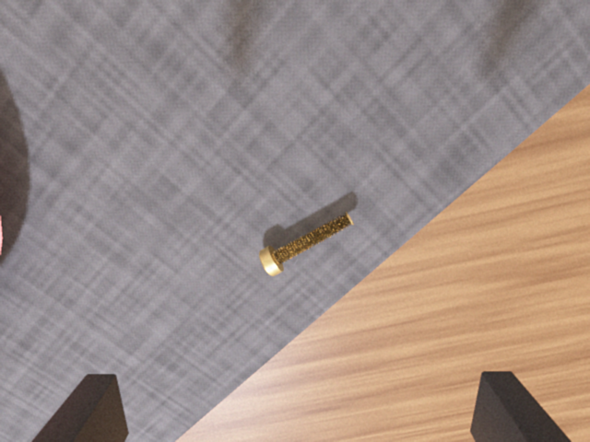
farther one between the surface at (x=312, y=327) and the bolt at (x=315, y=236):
the surface at (x=312, y=327)
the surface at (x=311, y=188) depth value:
182 mm
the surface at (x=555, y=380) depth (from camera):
226 mm
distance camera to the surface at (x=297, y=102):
168 mm
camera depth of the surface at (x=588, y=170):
181 mm
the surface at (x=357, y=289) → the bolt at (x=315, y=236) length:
46 mm
